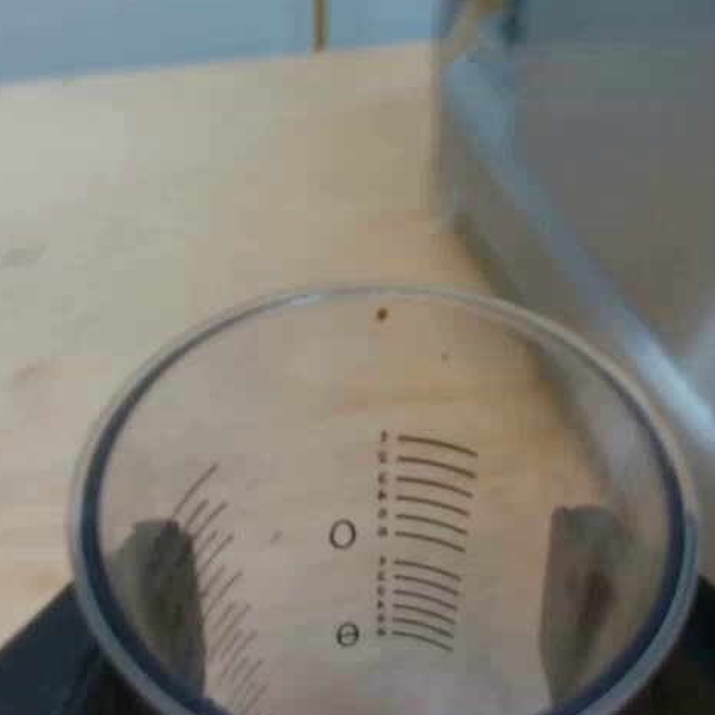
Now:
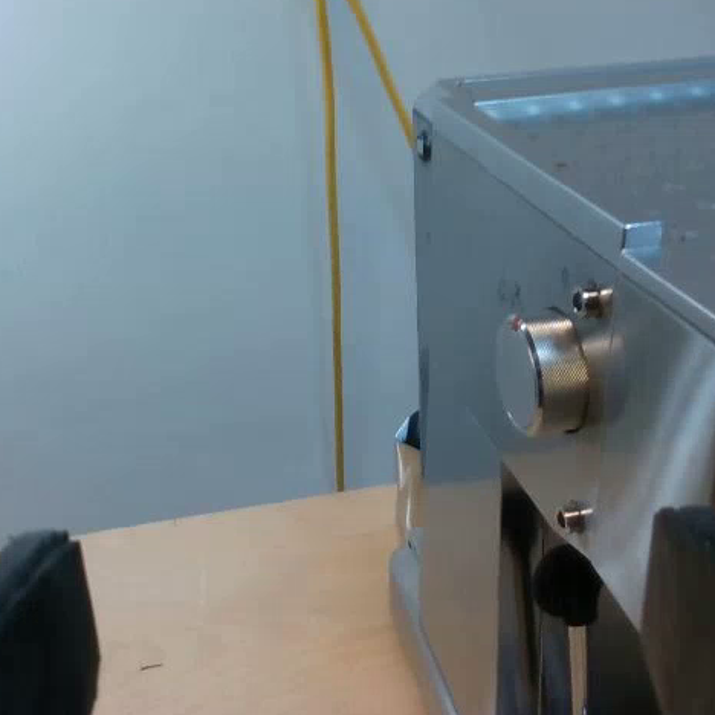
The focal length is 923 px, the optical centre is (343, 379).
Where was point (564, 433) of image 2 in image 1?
out of view
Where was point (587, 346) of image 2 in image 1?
out of view
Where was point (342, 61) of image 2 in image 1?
out of view
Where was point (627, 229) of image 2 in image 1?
out of view
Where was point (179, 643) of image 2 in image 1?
[65, 232]
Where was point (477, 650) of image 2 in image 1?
out of view
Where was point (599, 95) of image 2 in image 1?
out of view
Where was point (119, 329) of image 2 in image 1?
out of view
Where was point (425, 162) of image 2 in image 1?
out of view
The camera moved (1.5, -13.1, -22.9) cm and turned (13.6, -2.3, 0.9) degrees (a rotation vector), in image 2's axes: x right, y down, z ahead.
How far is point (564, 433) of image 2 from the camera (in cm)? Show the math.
Match in image 1: out of view, so can't triangulate
Estimated depth ≈ 28.4 cm
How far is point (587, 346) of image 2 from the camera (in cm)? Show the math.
Match in image 1: out of view, so can't triangulate
Estimated depth ≈ 26.0 cm
